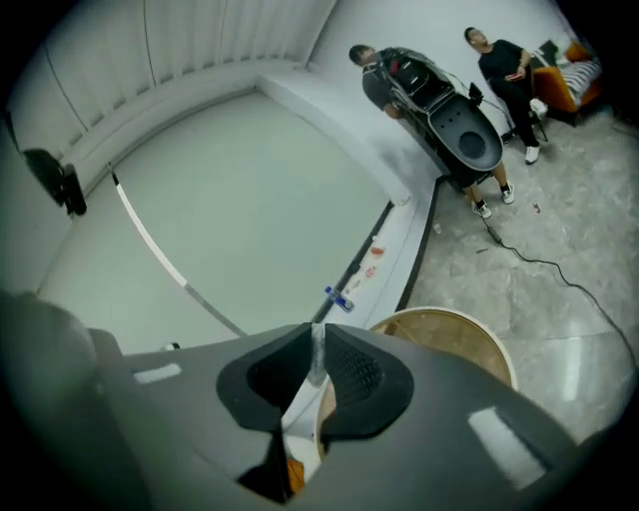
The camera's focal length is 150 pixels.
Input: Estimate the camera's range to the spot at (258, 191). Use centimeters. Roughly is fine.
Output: 97 centimeters.
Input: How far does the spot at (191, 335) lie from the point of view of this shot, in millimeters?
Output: 643 millimeters.
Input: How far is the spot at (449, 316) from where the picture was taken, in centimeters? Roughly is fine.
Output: 35 centimeters.
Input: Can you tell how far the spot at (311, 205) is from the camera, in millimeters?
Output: 1107 millimeters.
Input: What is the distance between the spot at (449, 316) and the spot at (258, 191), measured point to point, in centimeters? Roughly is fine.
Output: 120 centimeters.
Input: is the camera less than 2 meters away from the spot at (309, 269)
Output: Yes.
